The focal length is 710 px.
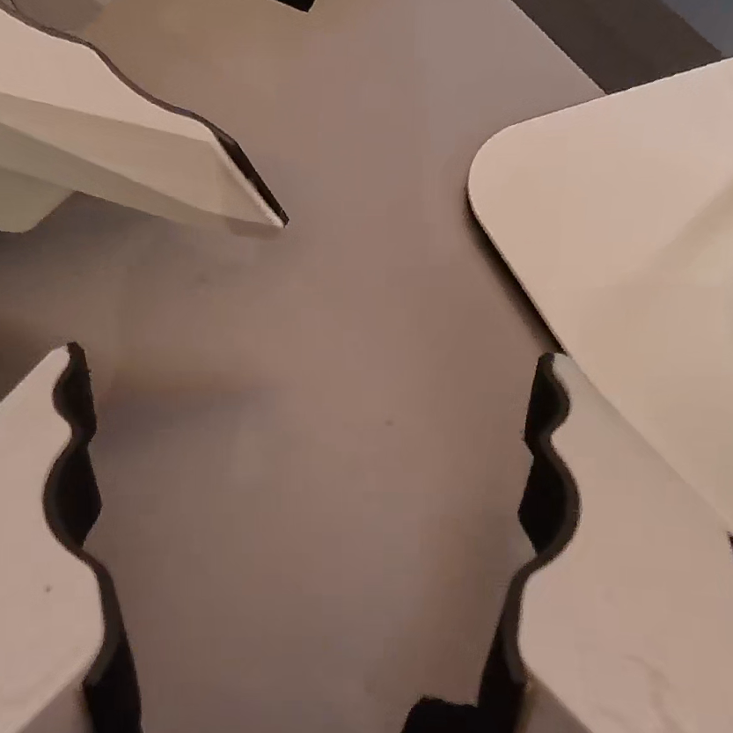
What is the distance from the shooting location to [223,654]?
0.149 meters

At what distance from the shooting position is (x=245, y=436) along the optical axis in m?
0.177

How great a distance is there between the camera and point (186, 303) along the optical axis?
19.5 cm

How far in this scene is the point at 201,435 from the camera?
176 mm

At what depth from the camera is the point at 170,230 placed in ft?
0.680

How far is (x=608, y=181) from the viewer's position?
0.735ft

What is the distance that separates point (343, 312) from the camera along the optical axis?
0.198 metres

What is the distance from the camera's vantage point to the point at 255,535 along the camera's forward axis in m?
0.164

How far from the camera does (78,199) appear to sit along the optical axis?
0.210 meters
